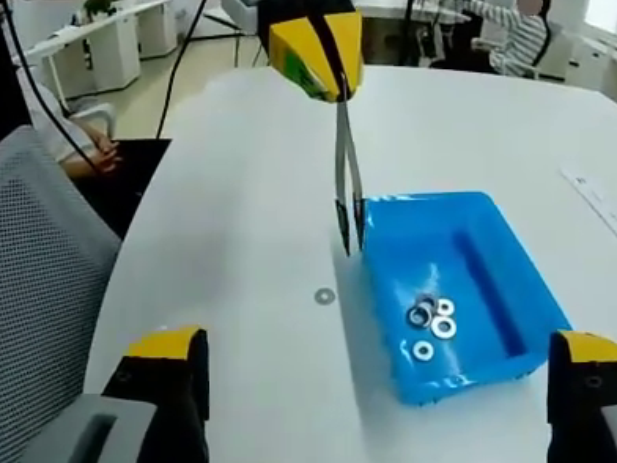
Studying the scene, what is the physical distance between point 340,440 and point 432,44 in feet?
7.870

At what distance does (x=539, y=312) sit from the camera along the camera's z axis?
0.195m

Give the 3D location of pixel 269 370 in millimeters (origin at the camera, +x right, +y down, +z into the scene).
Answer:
(-31, 99, 224)

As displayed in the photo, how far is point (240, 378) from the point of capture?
8.63 inches

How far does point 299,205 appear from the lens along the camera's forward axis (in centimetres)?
34.9

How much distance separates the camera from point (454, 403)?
0.634 feet

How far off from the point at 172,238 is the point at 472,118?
50.4 cm

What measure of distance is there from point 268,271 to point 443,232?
6.50 inches

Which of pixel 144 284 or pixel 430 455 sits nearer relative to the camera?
pixel 430 455

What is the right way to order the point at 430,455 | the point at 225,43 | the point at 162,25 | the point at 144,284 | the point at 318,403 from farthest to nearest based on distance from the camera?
1. the point at 225,43
2. the point at 162,25
3. the point at 144,284
4. the point at 318,403
5. the point at 430,455

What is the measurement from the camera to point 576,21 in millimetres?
2457

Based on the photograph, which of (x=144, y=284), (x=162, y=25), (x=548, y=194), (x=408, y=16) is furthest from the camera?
(x=162, y=25)

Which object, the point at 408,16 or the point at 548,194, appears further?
the point at 408,16

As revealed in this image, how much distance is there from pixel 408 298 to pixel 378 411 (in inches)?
3.90

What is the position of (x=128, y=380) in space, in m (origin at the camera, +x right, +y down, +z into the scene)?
(-0.056, 0.045, 0.083)

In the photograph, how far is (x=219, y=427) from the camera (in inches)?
7.58

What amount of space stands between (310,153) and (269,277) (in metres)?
0.201

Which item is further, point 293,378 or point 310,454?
point 293,378

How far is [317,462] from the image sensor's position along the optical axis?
17.5 cm

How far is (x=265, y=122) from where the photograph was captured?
0.490 meters

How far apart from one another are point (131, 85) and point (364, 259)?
3.466 metres

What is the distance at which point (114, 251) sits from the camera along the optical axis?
0.308 metres

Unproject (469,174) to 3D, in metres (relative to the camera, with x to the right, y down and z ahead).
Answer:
(0.204, -0.071, 0.383)
